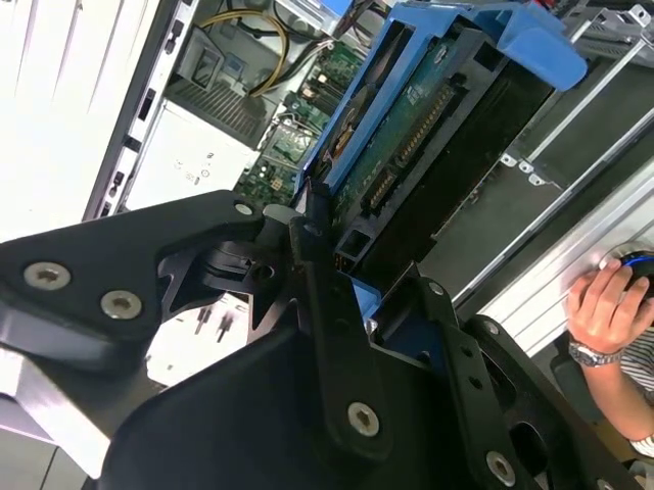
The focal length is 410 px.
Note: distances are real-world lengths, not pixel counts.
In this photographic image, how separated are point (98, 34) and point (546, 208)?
48.7 centimetres

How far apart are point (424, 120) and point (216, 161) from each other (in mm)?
257

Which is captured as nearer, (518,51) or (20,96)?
(518,51)

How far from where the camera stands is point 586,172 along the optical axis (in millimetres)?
321

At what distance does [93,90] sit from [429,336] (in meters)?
0.510

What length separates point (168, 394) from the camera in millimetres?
64

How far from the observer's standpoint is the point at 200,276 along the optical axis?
4.19 inches

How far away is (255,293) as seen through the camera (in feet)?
0.371

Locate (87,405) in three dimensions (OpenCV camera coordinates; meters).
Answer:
(-0.037, 0.026, 0.063)

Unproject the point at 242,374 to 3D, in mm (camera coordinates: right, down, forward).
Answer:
(-15, 24, 72)

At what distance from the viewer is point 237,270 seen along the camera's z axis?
11.1cm

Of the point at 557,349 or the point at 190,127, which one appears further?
the point at 557,349

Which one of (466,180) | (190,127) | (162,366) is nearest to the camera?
(466,180)

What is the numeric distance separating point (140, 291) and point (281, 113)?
0.409 m

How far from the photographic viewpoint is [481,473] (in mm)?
67

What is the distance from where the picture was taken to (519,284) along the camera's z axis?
59.1cm

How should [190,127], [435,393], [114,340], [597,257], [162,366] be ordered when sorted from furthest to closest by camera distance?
[162,366] > [597,257] > [190,127] > [435,393] > [114,340]

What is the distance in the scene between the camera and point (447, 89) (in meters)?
0.108

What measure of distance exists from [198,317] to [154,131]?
382mm

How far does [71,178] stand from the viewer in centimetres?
52.7

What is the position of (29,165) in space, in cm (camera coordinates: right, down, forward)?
(-38.5, -9.9, 52.0)

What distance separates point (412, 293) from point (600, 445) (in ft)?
0.192
